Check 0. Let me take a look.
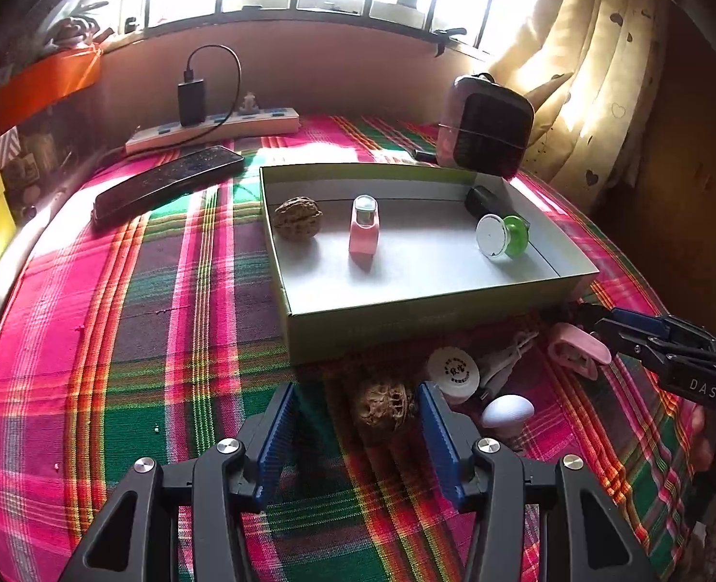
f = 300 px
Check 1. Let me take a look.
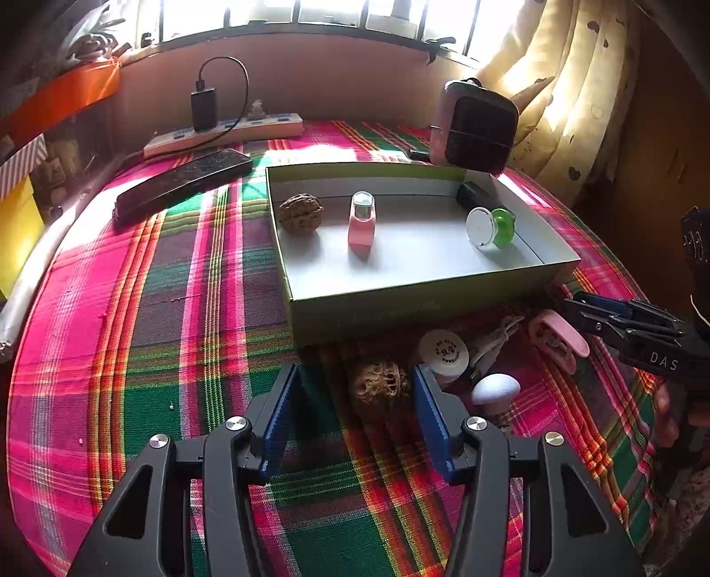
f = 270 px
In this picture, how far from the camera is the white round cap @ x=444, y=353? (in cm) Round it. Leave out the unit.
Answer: 12
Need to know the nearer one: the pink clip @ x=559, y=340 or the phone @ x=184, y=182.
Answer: pink clip
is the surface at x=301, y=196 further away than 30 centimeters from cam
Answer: No.
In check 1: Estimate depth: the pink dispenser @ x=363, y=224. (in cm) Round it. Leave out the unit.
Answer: 18
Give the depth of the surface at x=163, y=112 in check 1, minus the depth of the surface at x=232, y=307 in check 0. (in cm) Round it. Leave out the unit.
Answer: 19
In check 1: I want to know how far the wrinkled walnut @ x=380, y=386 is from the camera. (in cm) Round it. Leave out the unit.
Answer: 11
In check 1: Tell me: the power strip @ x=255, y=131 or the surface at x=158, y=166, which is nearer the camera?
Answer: surface at x=158, y=166
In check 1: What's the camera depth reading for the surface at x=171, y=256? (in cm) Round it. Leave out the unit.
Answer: 17
